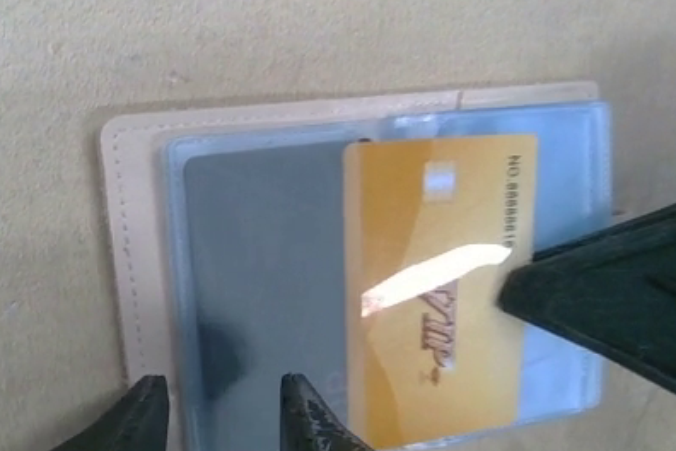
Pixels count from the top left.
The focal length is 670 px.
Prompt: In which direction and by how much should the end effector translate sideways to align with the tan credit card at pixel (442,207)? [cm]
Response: 5.7 cm to the right

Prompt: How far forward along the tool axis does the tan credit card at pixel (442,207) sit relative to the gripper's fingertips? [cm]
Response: 4.9 cm

